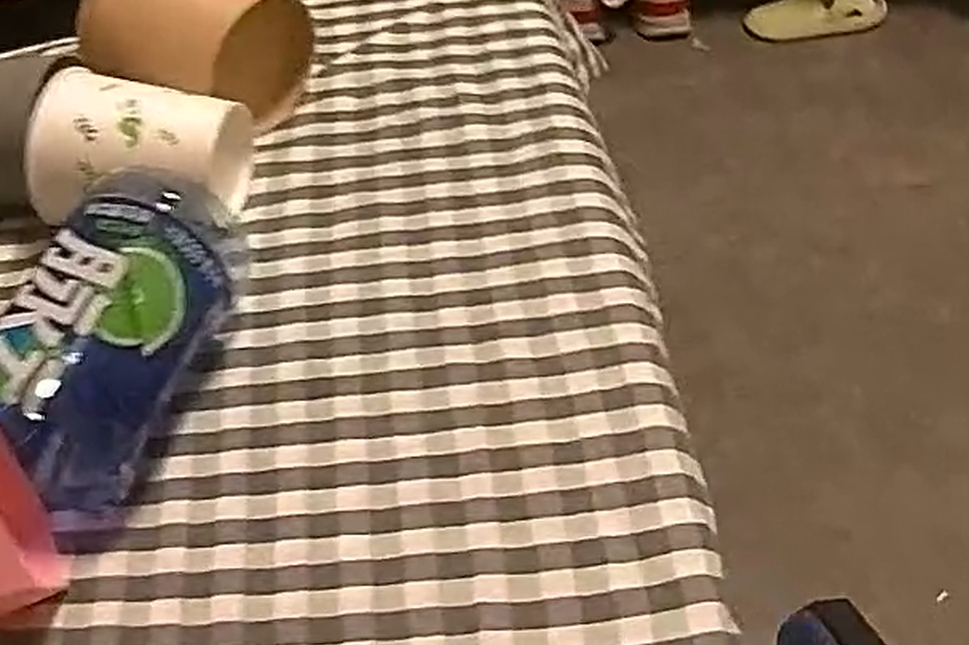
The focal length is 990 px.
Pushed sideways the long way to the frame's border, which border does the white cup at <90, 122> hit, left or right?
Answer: right
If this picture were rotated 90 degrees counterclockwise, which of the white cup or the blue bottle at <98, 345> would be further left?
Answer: the white cup
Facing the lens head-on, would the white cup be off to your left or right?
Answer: right
